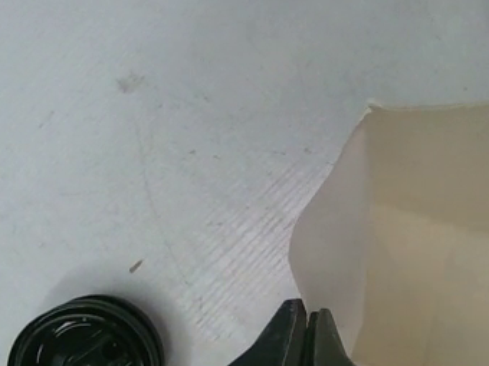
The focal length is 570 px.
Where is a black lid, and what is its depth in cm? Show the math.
Position in the image: (91, 355)
Edge pixels: (10, 354), (163, 354)
Span in the image = 163 - 10 = 153 px
True span ≈ 9.2 cm
Distance from the camera = focal length * true span / span in the image = 570 * 9.2 / 153 = 34.3 cm
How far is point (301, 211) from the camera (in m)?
0.393
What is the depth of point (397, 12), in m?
0.387
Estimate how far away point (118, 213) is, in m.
0.400
